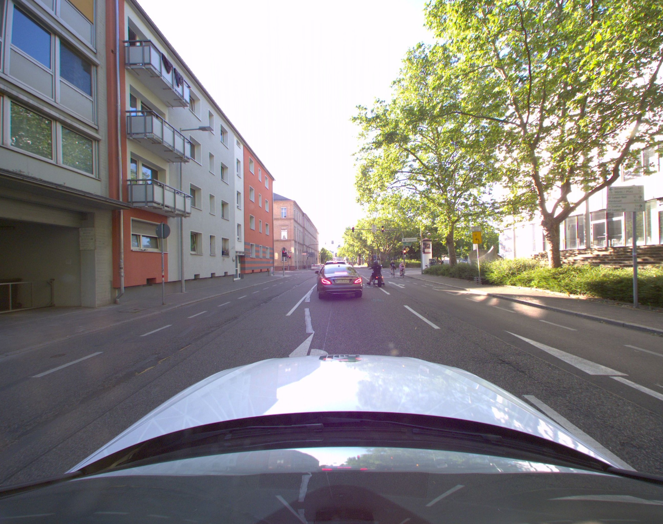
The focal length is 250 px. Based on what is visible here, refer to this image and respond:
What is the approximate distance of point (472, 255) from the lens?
1819 cm

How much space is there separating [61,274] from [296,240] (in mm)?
42730

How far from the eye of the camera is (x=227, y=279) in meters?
19.0

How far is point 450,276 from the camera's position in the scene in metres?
19.9

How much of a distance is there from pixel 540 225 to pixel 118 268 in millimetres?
17946

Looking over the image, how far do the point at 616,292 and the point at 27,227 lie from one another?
2048 cm

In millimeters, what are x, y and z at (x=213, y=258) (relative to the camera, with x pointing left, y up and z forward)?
(8280, 110, 16809)

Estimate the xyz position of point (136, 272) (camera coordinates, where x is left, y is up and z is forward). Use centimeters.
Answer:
(835, -50, 1037)

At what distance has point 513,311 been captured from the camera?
750cm

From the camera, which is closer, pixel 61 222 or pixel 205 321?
pixel 205 321

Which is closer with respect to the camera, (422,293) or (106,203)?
(106,203)

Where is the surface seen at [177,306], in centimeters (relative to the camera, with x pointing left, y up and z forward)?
(612, -176, 960)

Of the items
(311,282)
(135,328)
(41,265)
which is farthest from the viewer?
(311,282)

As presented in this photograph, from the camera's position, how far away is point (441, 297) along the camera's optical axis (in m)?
10.4

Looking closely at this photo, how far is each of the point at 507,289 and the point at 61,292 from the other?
18.5 meters

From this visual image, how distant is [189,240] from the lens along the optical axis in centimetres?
1414

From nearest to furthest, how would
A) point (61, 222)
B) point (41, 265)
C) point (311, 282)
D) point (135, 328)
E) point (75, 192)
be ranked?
point (135, 328)
point (75, 192)
point (61, 222)
point (41, 265)
point (311, 282)

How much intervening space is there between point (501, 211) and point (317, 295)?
10.5m

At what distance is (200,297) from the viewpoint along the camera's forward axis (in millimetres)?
11627

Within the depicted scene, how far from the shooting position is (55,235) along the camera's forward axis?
9.06 meters

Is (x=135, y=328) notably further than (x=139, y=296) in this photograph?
No

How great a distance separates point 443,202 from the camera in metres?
16.8

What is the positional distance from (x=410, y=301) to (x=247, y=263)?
17.5 meters
